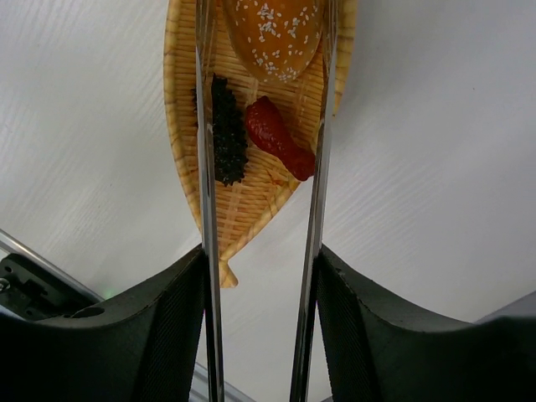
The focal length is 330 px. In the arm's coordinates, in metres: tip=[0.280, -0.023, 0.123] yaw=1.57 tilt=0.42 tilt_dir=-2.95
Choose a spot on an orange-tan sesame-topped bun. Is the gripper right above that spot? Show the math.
Orange-tan sesame-topped bun: pixel (274, 33)
Where the gripper would land: (272, 178)
Gap right in the picture ≈ 0.002 m
Gap up in the picture ≈ 0.088 m
Picture right, in the arm's axes = (cos(yaw), sin(yaw)) = (cos(1.57), sin(1.57)) = (0.001, 1.000)
Picture up, in the arm's axes = (-sin(yaw), cos(yaw)) = (-1.000, 0.001)
Move = gap right · picture right + gap up · picture up = 0.002 · (0.001, 1.000) + 0.088 · (-1.000, 0.001) = (-0.088, 0.002) m
Target = tip + move = (0.280, -0.023) + (-0.088, 0.002) = (0.192, -0.021) m
Length of the move = √((-0.088)² + 0.002²) = 0.088 m
Lined up (within 0.02 m)? 0.088 ≥ 0.02, so no
